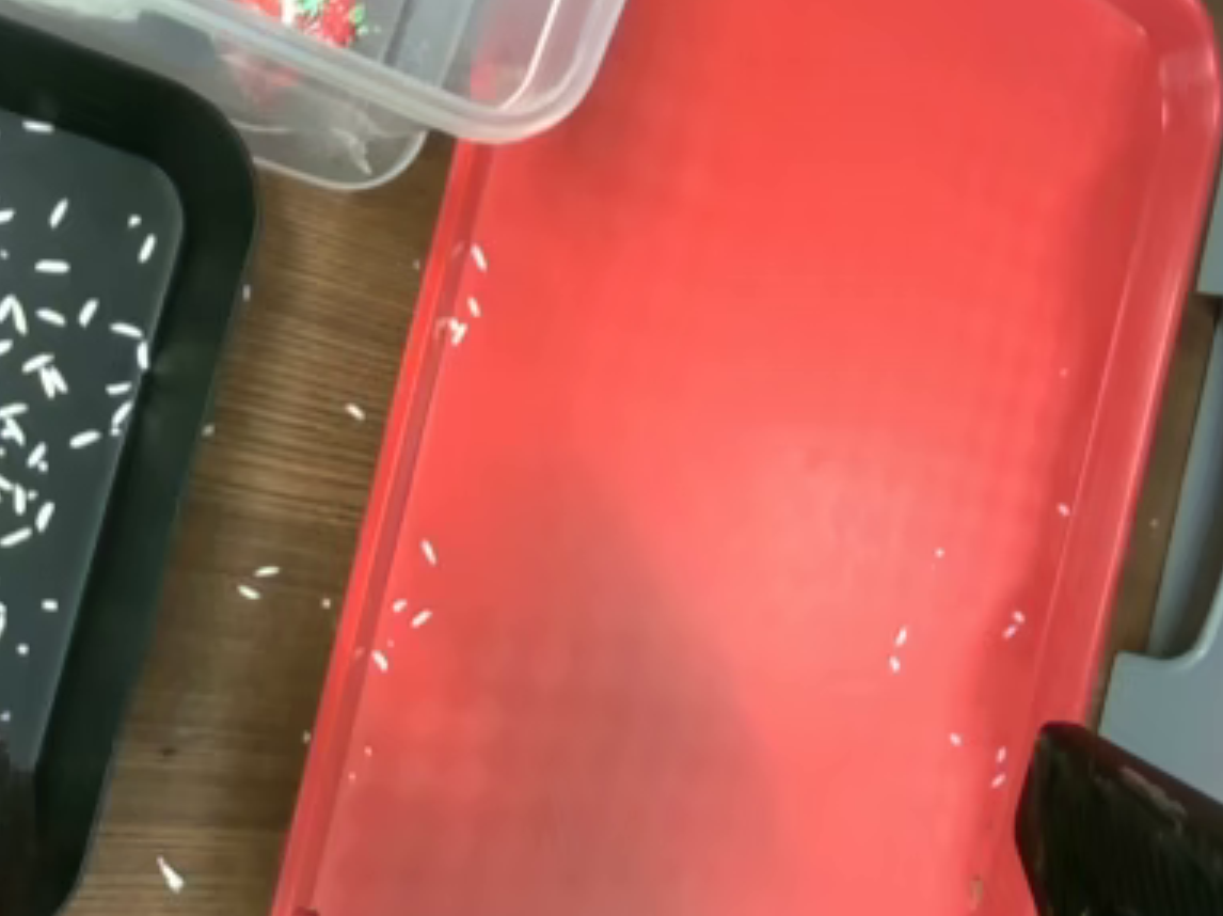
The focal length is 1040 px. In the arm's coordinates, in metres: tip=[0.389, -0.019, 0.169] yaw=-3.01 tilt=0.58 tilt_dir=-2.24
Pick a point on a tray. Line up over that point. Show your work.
Tray: pixel (801, 299)
Spot straight below the gripper: (208, 498)
Error right in the picture ≈ 0.184 m
Error up in the picture ≈ 0.055 m
Picture right, in the arm's axes = (cos(yaw), sin(yaw)) = (cos(-3.01), sin(-3.01)) = (-0.991, -0.131)
Picture up, in the arm's axes = (-sin(yaw), cos(yaw)) = (0.131, -0.991)
Move = error right · picture right + error up · picture up = 0.184 · (-0.991, -0.131) + 0.055 · (0.131, -0.991) = (-0.175, -0.079) m
Goal = tip + move = (0.389, -0.019) + (-0.175, -0.079) = (0.214, -0.098) m
Distance to move = √((-0.175)² + (-0.079)²) = 0.192 m
Lined up to begin with (within 0.02 m)? 0.192 ≥ 0.02, so no
